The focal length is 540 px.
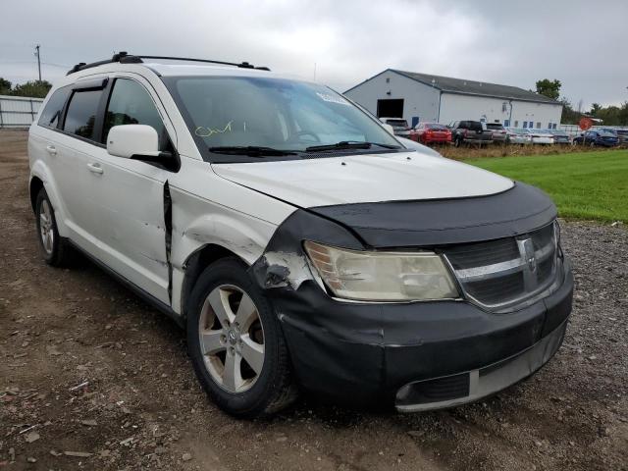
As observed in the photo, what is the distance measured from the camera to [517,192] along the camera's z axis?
2770 millimetres

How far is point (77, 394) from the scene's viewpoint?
2.95 metres

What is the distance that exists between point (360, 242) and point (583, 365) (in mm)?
2092

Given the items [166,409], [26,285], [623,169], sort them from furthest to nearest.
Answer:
[623,169] → [26,285] → [166,409]

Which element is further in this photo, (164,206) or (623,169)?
(623,169)

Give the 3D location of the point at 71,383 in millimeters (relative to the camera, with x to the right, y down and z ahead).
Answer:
(-1376, 836, 3074)

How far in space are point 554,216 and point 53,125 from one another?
4315 millimetres

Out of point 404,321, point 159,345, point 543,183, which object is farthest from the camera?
point 543,183

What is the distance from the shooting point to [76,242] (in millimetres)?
4484

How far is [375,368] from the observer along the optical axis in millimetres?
2100

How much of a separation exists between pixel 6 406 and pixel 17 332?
1068mm

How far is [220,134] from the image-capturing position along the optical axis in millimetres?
3090

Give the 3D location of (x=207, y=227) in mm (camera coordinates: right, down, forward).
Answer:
(-525, -41, 2676)

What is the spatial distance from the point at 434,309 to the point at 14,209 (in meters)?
7.82

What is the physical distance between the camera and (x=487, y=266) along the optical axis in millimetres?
2262

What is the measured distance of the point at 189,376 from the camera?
3.16 metres

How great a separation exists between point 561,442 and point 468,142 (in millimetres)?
28635

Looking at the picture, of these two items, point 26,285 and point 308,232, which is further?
point 26,285

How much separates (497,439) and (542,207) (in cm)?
115

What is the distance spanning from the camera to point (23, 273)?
5.06 metres

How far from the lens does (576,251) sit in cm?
598

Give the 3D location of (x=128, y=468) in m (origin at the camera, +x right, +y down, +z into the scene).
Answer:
(-0.81, 1.01, 2.36)

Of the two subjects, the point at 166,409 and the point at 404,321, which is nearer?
the point at 404,321
